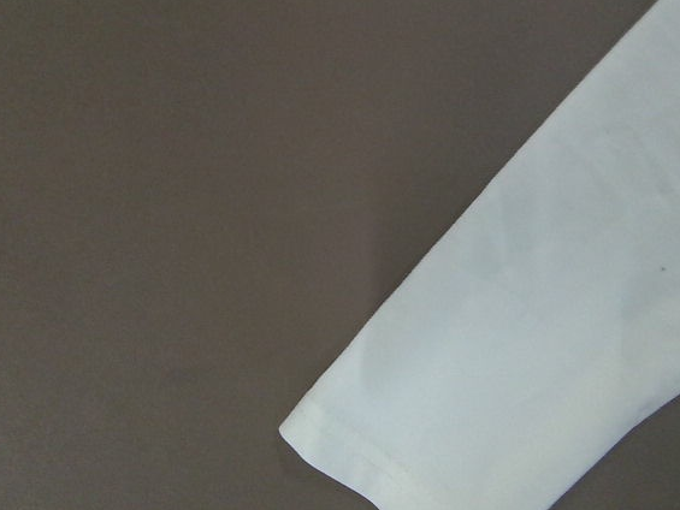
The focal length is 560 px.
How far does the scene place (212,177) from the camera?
19.8 centimetres

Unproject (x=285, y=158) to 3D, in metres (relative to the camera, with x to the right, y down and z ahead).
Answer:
(-0.019, -0.034, 0.200)

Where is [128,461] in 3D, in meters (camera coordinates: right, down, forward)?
(-0.078, 0.076, 0.207)

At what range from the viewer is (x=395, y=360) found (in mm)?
211

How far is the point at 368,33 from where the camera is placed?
0.198m

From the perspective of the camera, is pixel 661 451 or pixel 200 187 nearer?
pixel 200 187

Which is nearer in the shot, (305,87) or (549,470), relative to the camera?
(305,87)

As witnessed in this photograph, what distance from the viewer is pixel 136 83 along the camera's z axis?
0.629ft

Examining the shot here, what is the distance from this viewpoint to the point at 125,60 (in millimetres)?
191

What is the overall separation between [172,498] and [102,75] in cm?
15.4

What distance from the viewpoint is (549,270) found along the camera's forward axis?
21.3 cm

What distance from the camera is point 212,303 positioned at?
0.203 m

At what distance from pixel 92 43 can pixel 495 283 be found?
0.164 metres

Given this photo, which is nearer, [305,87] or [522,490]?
[305,87]

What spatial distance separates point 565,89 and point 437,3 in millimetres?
57

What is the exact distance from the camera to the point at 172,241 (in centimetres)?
19.9

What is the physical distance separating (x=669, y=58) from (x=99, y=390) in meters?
0.243

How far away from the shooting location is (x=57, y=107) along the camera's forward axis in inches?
7.49

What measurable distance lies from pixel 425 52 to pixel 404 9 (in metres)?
0.016

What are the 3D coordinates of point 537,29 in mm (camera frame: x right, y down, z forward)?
(72, -82, 204)

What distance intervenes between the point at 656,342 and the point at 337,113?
154 mm
